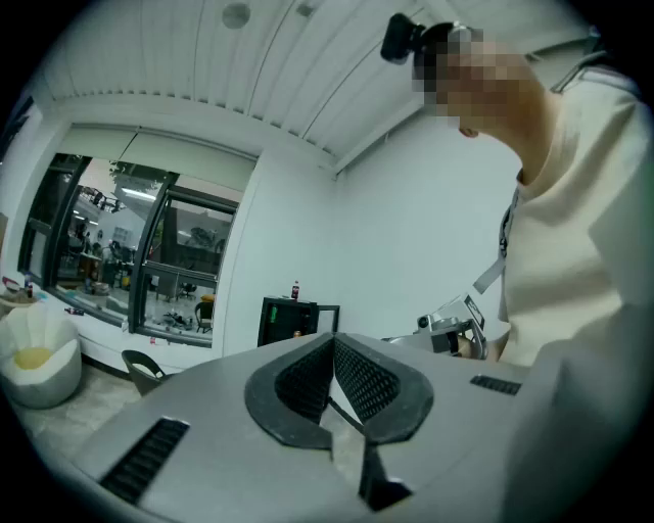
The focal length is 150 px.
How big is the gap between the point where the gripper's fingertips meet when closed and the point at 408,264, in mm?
878

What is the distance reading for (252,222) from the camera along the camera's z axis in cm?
137.0

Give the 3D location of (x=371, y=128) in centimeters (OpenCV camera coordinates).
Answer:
(45.4, -144.3, 134.9)

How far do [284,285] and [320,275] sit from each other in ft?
1.24

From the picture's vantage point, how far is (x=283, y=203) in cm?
162.8

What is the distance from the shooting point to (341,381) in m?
0.09

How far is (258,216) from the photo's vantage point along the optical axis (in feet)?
4.64

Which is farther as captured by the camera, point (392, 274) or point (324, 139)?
point (324, 139)

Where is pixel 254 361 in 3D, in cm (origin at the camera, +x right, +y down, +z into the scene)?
(-3.7, 5.1, 6.5)

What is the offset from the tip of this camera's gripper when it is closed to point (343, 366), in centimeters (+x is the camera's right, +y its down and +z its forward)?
(0.1, 1.6, -2.1)

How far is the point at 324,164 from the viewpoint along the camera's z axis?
6.112 ft

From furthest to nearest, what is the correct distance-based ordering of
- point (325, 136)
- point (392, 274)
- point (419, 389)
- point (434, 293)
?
point (325, 136), point (392, 274), point (434, 293), point (419, 389)

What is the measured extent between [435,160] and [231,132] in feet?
6.60

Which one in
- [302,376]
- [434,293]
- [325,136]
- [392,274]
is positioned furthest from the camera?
[325,136]

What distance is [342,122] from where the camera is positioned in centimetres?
135.1

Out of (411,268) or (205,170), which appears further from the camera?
(205,170)

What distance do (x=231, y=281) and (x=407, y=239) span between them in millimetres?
1366

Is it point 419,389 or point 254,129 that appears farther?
point 254,129

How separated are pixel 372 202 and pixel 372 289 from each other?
0.72 m

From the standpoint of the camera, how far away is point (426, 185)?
88.5 cm

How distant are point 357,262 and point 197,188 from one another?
179.0 centimetres

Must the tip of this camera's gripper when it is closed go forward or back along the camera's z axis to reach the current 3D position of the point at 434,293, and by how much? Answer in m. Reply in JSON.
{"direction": "forward", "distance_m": 0.588}

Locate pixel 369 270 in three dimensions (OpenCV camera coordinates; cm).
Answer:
(27.8, 7.0, 106.1)

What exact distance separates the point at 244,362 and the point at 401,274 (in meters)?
0.94

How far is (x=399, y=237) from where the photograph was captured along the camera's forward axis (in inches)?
37.60

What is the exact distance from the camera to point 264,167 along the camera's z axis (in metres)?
1.51

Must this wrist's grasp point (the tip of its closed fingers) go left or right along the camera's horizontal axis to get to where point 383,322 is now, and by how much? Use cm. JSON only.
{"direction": "right", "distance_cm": 31.6}
